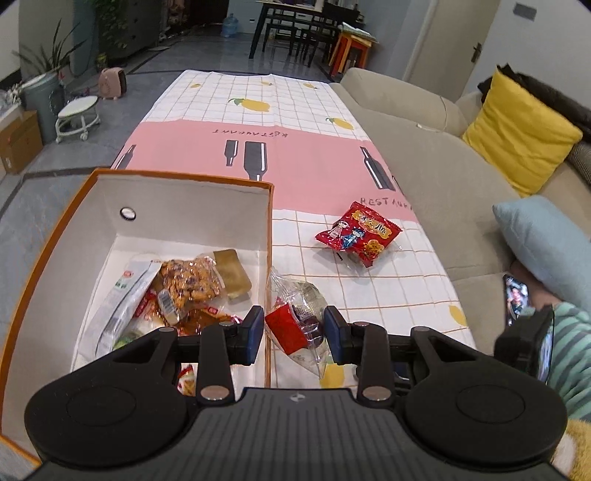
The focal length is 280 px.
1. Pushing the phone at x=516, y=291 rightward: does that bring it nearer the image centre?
No.
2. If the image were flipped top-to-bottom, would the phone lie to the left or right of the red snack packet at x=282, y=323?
Right.
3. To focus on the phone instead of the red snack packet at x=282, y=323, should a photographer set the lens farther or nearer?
Farther.
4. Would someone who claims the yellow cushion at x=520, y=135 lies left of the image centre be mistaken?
Yes.
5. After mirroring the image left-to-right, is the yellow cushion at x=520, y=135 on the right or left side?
Left.
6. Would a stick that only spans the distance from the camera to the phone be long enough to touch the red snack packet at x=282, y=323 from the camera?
Yes.
